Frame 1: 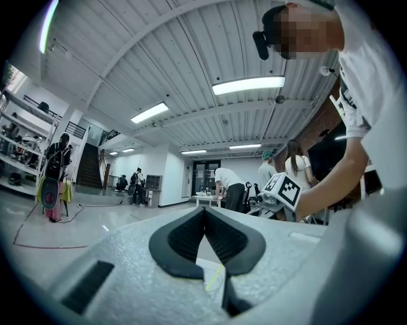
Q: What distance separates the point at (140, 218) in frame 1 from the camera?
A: 2.12 m
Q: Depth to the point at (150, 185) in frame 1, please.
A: 3.82 m
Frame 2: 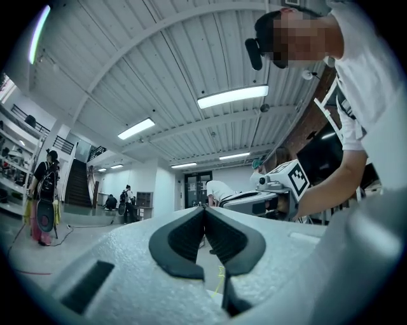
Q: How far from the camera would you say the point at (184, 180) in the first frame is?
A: 4.80 m
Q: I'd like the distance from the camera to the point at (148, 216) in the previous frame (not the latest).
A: 2.39 m
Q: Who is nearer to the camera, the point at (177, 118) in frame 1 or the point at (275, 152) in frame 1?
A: the point at (177, 118) in frame 1
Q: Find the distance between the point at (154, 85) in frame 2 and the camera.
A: 1.44 m
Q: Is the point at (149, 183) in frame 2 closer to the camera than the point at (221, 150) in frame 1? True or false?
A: true
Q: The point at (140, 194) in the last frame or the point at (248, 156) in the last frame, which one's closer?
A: the point at (140, 194) in the last frame
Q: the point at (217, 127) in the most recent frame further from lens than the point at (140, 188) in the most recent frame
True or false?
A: false
